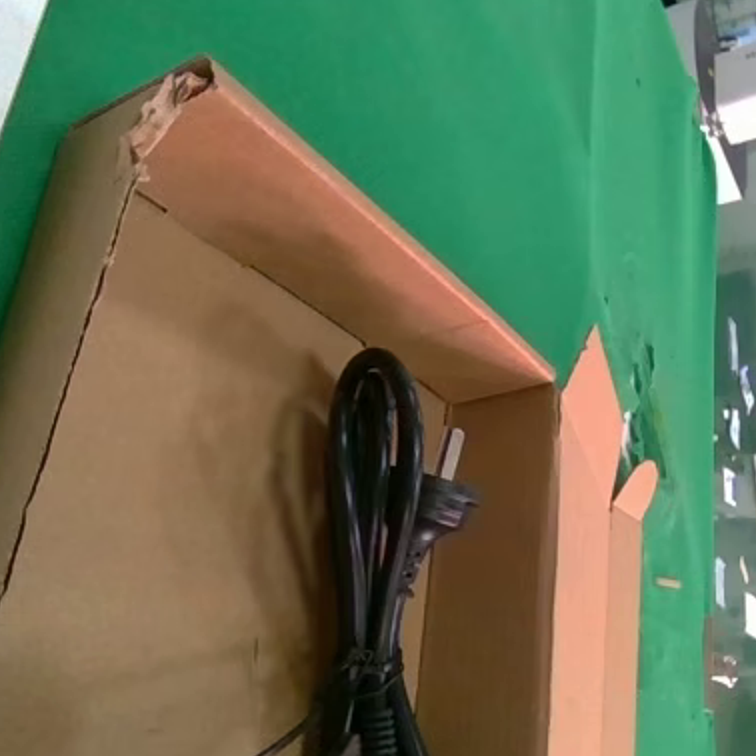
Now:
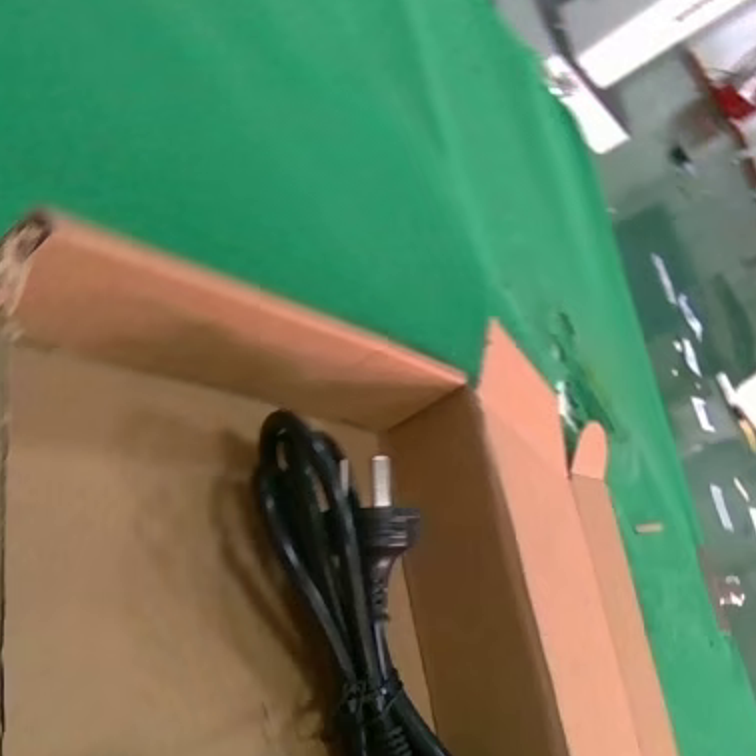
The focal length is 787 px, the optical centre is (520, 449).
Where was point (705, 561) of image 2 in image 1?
[709, 632]
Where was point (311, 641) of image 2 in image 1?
[323, 592]
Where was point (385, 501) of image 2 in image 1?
[449, 474]
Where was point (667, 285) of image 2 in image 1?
[733, 351]
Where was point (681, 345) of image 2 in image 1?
[729, 413]
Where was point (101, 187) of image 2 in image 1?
[261, 67]
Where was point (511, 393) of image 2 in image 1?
[588, 406]
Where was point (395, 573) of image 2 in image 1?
[430, 550]
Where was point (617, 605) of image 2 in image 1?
[618, 650]
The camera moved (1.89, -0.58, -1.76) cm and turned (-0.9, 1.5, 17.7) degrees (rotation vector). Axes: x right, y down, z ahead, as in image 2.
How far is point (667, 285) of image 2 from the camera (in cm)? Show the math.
Match in image 1: (733, 351)
Lens distortion: small
Without the rotation = (733, 351) rotated by (0.9, -1.5, -17.7) degrees = (670, 282)
Parallax in x = 670 - 667 = 3 px, too small to triangulate
Estimated depth ~ 382.5 cm
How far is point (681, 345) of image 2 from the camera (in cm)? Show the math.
Match in image 1: (729, 413)
Lens distortion: small
Without the rotation = (729, 413) rotated by (0.9, -1.5, -17.7) degrees = (685, 343)
Parallax in x = 685 - 681 = 4 px, too small to triangulate
Estimated depth ~ 363.1 cm
